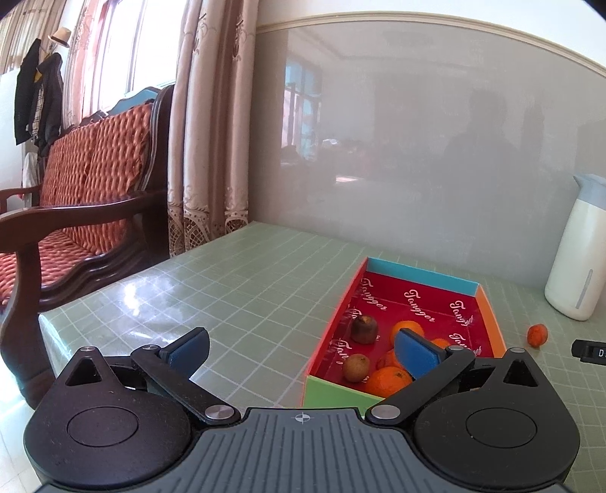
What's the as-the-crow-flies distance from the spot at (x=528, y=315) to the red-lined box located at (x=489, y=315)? about 192 mm
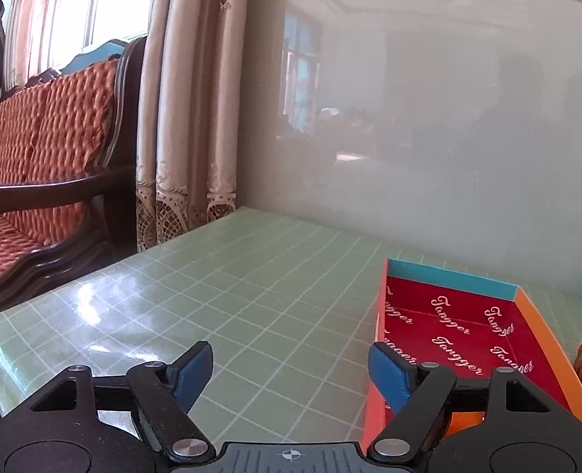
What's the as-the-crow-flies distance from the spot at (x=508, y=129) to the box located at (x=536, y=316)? about 347 mm
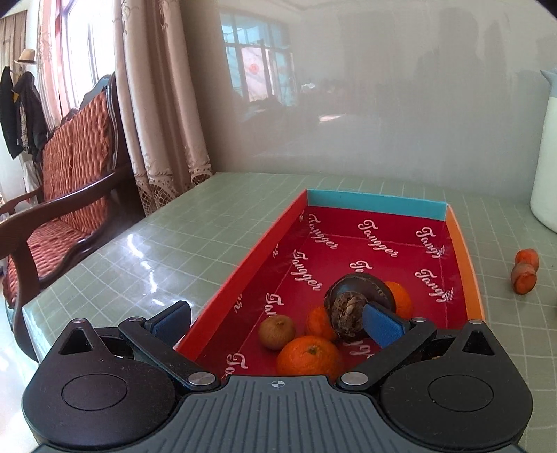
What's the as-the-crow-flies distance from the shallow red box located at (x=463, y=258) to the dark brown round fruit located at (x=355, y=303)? about 106 mm
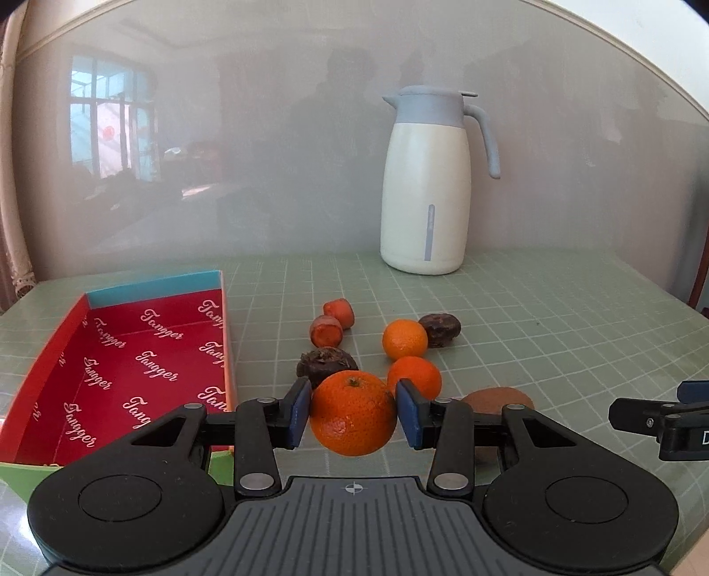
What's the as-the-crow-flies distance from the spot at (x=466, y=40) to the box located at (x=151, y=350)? about 655 mm
